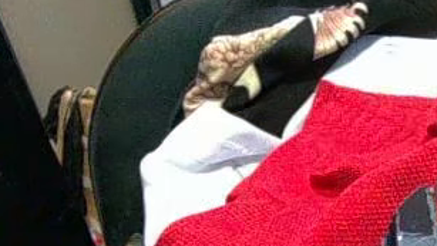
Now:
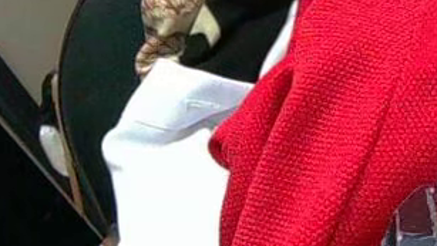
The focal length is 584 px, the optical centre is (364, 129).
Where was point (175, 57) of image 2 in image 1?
[219, 102]
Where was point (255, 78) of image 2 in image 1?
[281, 133]
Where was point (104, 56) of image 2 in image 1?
[143, 87]
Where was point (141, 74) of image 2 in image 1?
[187, 110]
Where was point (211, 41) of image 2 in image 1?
[251, 94]
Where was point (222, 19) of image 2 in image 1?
[264, 78]
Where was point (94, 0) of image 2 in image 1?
[145, 38]
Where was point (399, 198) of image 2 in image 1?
hidden
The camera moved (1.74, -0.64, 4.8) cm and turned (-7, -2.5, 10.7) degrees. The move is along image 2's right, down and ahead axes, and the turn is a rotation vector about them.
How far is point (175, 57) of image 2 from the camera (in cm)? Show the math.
Same point in image 1: (219, 102)
Lens distortion: small
Corrected for the turn = (219, 102) rotated by (7, 2.5, -10.7) degrees = (235, 56)
Parallax in x = 235 − 175 = 60 px
Pixels from centre = 235 − 364 = -129 px
Depth = (focal length × move right − pixels from centre × move ahead) ÷ parallax = (584 × 1.74 − (-129) × 4.8) ÷ 60 = (1016.16 − (-619.2)) ÷ 60 = 1635.36 ÷ 60 = 27.3 cm
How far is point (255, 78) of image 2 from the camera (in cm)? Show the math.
Same point in image 1: (281, 133)
Lens distortion: small
Corrected for the turn = (281, 133) rotated by (7, 2.5, -10.7) degrees = (302, 75)
Parallax in x = 302 − 255 = 47 px
Pixels from centre = 302 − 364 = -62 px
Depth = (focal length × move right − pixels from centre × move ahead) ÷ parallax = (584 × 1.74 − (-62) × 4.8) ÷ 47 = (1016.16 − (-297.6)) ÷ 47 = 1313.76 ÷ 47 = 28.0 cm
